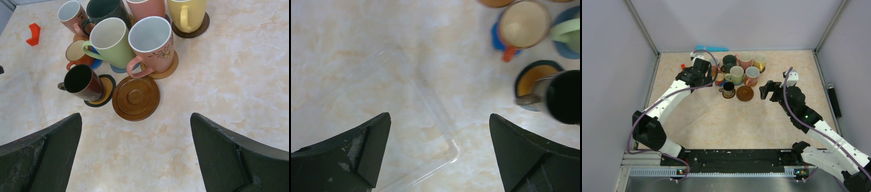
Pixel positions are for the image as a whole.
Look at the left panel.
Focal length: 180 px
So is the yellow cup near (185, 6) left of the fingers, or right of them? Return JSON. -> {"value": "right"}
Please report the left/right offset of the bare coaster near (135, 115) from the gripper. [cm] Return JSON. Positive means left. -> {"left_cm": 0.6}
What is the depth gap between the gripper fingertips and the yellow cup near (185, 6), along the approach direction only? [cm] Return JSON. -> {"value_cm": 26.7}
Robot, how far forward along the gripper's axis is the bare coaster near (135, 115) from your fingertips? [cm] Return JSON. -> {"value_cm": 13.3}
